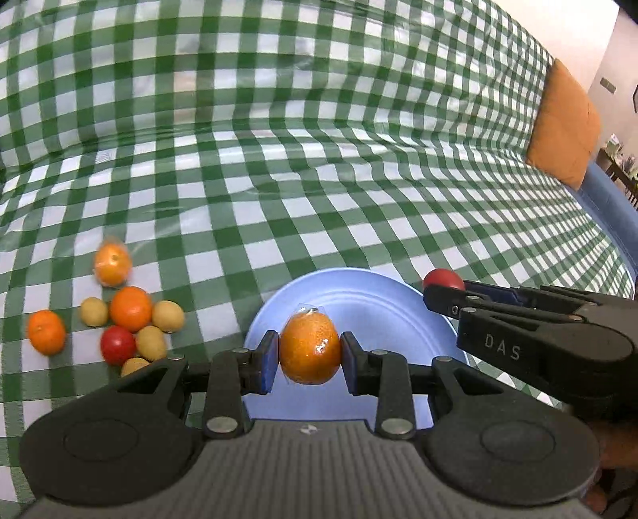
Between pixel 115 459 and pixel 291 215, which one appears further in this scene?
pixel 291 215

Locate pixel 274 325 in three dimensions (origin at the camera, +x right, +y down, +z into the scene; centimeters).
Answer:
(-3.0, 4.8, 23.5)

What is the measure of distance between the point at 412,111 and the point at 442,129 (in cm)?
10.4

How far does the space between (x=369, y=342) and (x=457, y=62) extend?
625 mm

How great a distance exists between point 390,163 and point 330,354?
0.394 metres

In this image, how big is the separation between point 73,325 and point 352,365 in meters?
0.244

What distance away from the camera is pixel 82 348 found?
18.8 cm

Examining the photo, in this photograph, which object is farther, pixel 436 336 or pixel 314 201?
pixel 314 201

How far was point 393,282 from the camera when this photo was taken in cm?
27.8

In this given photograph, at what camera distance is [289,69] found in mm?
391

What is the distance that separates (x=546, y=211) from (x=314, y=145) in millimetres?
628

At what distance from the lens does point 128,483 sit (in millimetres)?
35

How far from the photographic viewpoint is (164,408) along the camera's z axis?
6.0 centimetres

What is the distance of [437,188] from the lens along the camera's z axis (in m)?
0.459

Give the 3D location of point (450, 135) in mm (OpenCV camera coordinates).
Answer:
(331, -310, 601)

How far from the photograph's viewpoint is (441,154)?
0.521 meters

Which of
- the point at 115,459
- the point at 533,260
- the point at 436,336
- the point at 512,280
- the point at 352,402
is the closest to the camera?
the point at 115,459

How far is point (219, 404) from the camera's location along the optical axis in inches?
2.62

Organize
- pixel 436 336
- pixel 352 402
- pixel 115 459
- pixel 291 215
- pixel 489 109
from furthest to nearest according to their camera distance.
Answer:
pixel 489 109 → pixel 291 215 → pixel 436 336 → pixel 352 402 → pixel 115 459

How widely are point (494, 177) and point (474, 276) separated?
0.390 m

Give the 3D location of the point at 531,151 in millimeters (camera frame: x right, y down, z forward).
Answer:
(760, -394, 757)

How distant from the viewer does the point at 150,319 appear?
0.215m

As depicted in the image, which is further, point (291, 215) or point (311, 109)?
point (311, 109)
